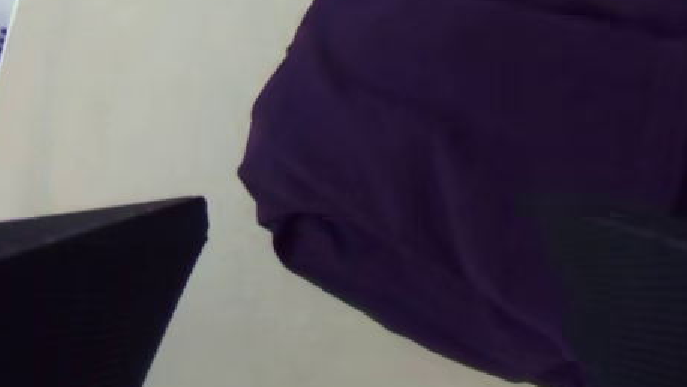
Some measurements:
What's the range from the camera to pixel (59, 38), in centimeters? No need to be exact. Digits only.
51
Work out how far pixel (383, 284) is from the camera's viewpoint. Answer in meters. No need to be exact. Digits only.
0.28
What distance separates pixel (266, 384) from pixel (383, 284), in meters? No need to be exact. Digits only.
0.13
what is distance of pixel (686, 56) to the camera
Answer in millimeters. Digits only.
182
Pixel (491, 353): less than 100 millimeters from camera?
No.
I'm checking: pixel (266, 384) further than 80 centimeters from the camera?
No.
